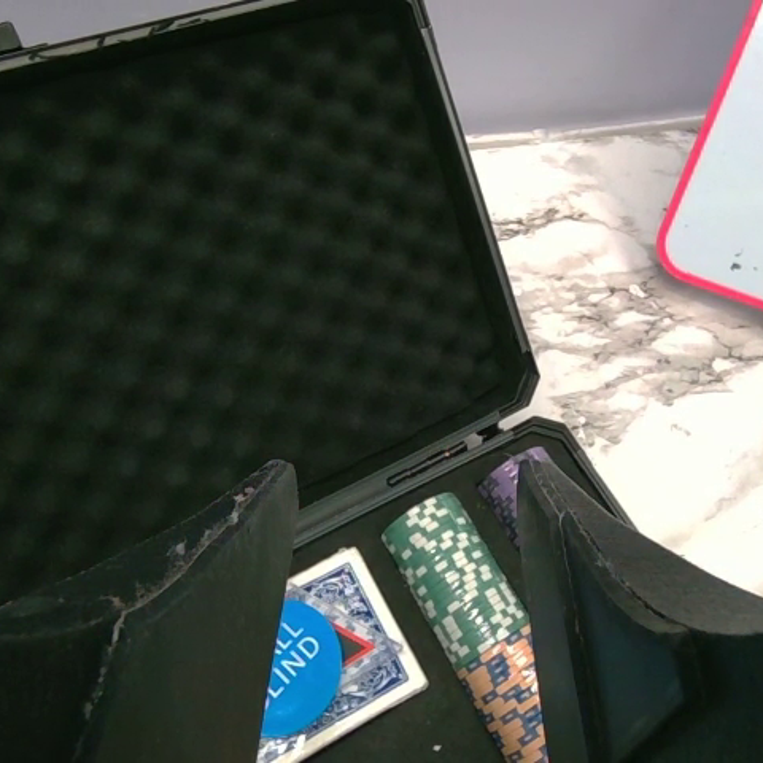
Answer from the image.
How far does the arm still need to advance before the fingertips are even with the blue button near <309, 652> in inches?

The forward offset of the blue button near <309, 652> from the gripper's fingertips along the approach axis is 0.4 inches.

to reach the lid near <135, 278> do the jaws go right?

No

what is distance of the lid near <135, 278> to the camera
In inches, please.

From the viewpoint of this photo, the lid near <135, 278> is 11.3 inches away.

